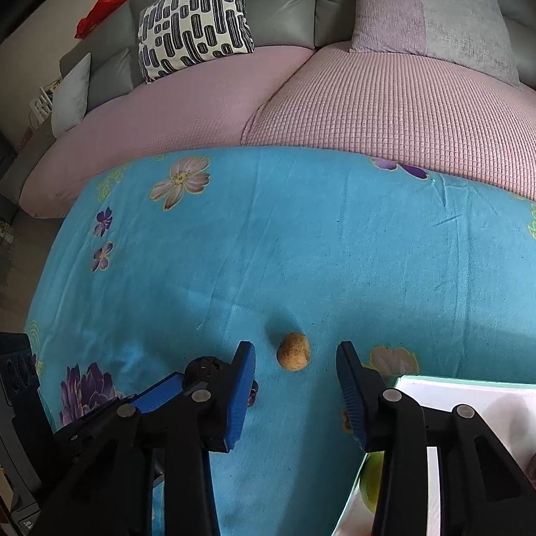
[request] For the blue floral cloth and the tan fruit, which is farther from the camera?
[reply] the blue floral cloth
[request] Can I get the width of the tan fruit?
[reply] approximately 0.9 inches
